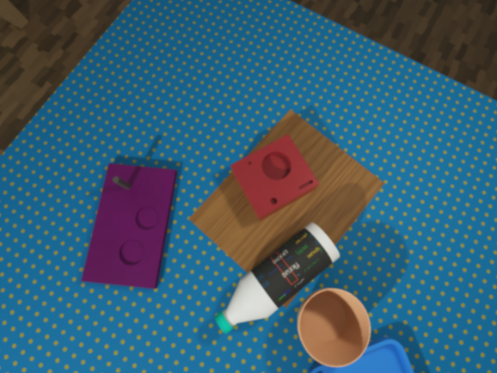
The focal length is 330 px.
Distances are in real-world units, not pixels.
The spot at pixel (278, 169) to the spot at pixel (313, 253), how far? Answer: 15 cm
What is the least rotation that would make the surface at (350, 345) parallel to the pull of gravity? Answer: 11°
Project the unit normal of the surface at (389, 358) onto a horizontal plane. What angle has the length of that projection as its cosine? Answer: 90°
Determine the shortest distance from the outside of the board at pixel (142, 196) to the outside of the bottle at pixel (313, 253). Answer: 11 cm
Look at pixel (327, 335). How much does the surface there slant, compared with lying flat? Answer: 1°
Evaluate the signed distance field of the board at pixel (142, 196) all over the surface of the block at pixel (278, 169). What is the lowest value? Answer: 10 cm
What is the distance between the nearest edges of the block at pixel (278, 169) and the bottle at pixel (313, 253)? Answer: 5 cm
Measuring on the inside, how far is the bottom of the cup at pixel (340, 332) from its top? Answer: 7 cm
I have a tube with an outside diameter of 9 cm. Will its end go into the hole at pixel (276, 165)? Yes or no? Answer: No
